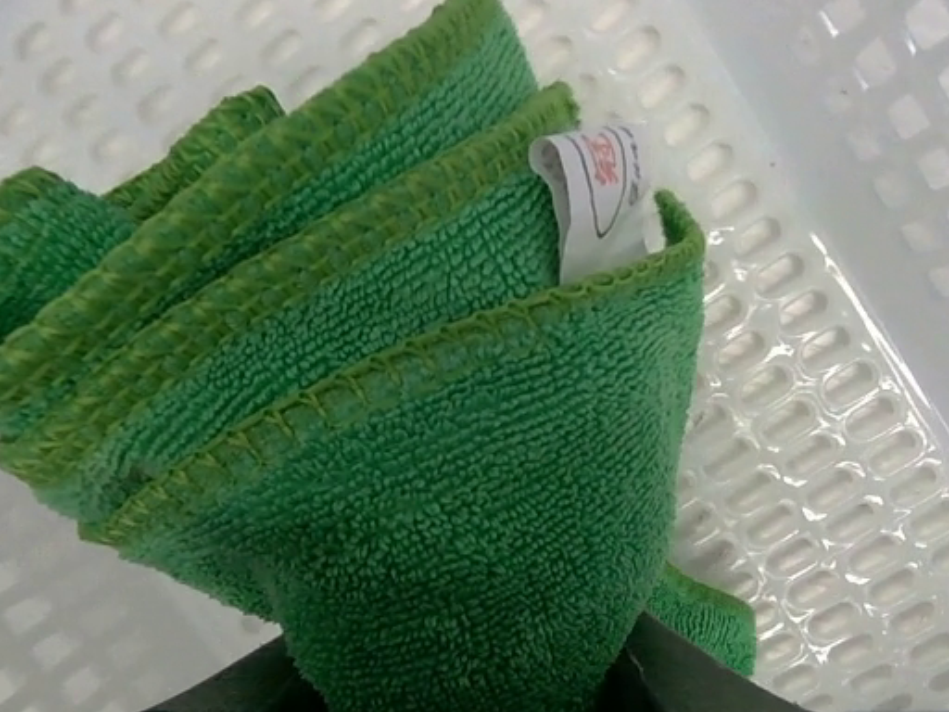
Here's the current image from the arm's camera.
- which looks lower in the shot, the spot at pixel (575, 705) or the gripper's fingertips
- The spot at pixel (575, 705) is lower in the shot.
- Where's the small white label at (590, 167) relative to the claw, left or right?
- Right, judging by the image.
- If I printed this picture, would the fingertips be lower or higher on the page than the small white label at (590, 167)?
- In the picture, the fingertips appear lower than the small white label at (590, 167).
